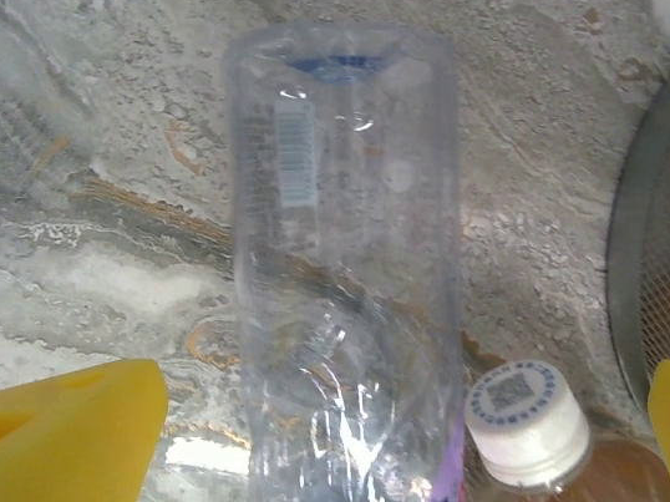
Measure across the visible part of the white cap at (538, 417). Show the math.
Actual size ≈ 2.8 cm
Edge pixels: (478, 448), (575, 399)
Size in the image = √((575 − 478)² + (448 − 399)²) = 109 px
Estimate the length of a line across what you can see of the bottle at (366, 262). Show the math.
Actual size ≈ 6.9 cm
Edge pixels: (236, 265), (457, 261)
Size in the image = √((457 − 236)² + (265 − 261)²) = 221 px
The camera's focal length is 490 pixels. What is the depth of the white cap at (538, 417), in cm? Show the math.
Depth = focal length × actual size / size in the image = 490 × 2.8 / 109 = 12.6 cm
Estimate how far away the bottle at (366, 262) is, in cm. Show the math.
Depth = focal length × actual size / size in the image = 490 × 6.9 / 221 = 15.3 cm
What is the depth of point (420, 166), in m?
0.154
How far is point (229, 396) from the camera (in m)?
0.146
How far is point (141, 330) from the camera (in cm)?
13.8
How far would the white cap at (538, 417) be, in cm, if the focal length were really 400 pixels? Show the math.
Depth = focal length × actual size / size in the image = 400 × 2.8 / 109 = 10.3 cm
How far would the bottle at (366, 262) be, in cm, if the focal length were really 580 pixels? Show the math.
Depth = focal length × actual size / size in the image = 580 × 6.9 / 221 = 18.1 cm
